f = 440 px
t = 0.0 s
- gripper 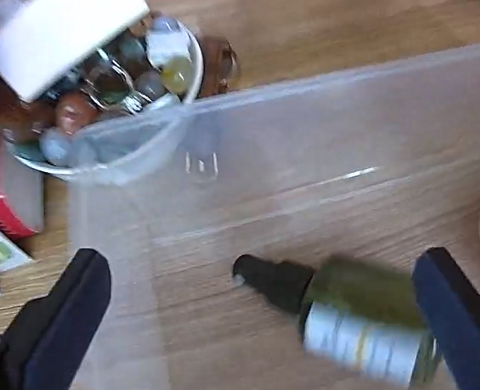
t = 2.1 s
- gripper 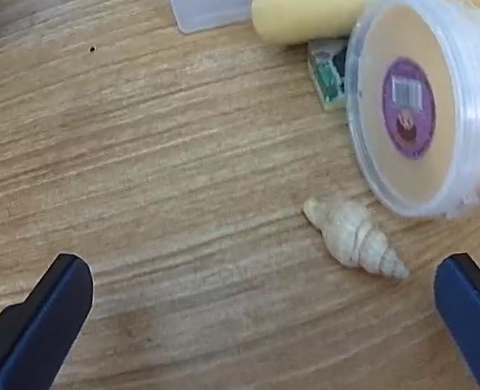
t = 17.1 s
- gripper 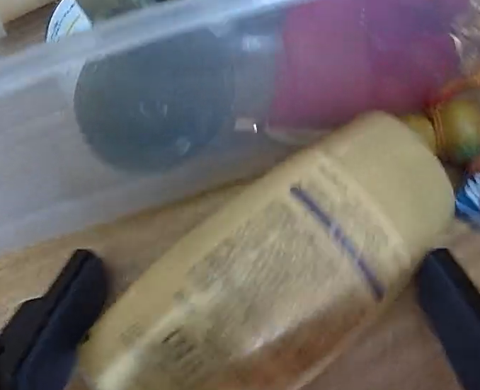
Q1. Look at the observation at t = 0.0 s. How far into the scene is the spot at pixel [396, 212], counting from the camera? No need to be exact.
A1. about 210 mm

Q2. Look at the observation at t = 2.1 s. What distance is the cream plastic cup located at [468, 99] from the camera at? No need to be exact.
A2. about 88 mm

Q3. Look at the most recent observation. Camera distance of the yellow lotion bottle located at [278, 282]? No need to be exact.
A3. about 92 mm

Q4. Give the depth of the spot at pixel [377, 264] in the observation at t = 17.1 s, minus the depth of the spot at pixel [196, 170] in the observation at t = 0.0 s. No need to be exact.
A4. -102 mm

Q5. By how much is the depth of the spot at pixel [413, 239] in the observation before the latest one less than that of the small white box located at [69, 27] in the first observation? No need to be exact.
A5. 24 mm

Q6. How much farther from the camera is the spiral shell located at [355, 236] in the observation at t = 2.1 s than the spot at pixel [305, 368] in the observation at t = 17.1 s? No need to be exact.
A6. 35 mm

